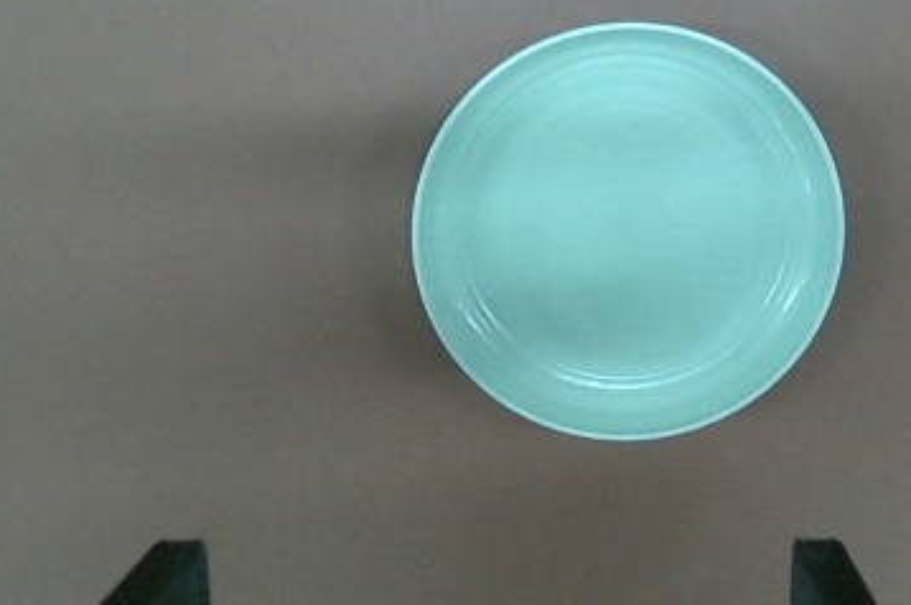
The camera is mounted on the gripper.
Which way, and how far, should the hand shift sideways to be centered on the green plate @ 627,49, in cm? right 3.8 cm
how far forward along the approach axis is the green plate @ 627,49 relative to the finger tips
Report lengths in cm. 29.0 cm
